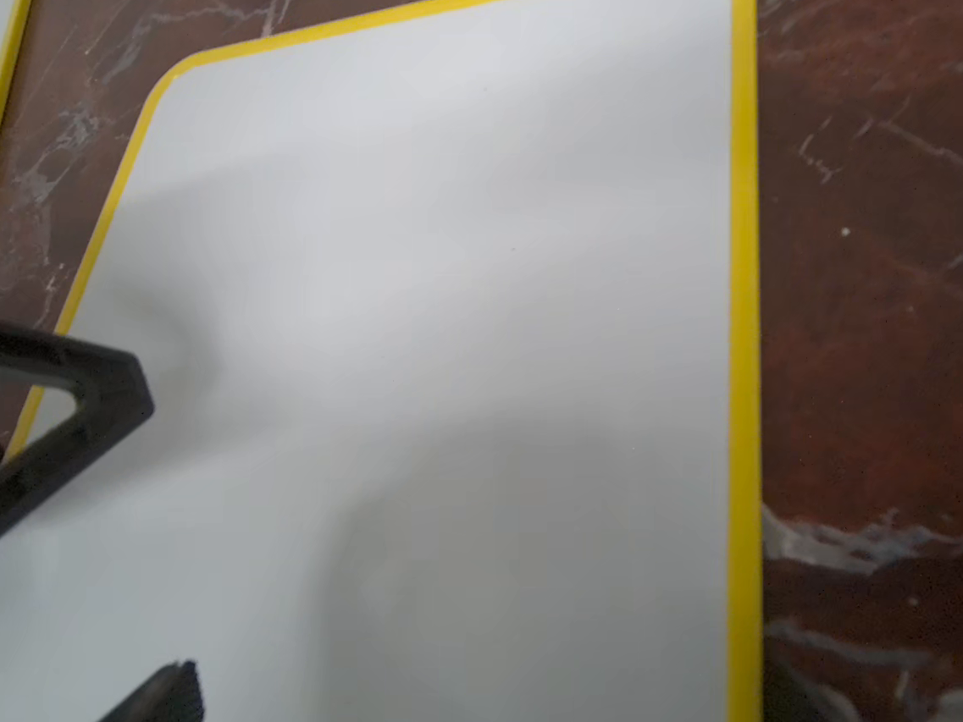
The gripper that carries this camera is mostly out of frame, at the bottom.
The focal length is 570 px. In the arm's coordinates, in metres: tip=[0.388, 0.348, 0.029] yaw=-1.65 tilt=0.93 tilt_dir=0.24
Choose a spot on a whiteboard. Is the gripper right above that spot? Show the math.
Whiteboard: pixel (417, 272)
Spot straight below the gripper: (512, 683)
Gap right in the image ≈ -0.024 m
Gap up in the image ≈ 0.089 m
Image right, in the arm's axes = (cos(yaw), sin(yaw)) = (cos(-1.65), sin(-1.65)) = (-0.079, -0.997)
Image up, in the arm's axes = (-sin(yaw), cos(yaw)) = (0.997, -0.079)
Move = gap right × image right + gap up × image up = -0.024 × (-0.079, -0.997) + 0.089 × (0.997, -0.079) = (0.091, 0.017) m
Goal = tip + move = (0.388, 0.348) + (0.091, 0.017) = (0.479, 0.365) m
Distance to move = √(0.091² + 0.017²) = 0.093 m
Lined up (within 0.02 m)? 0.093 ≥ 0.02, so no
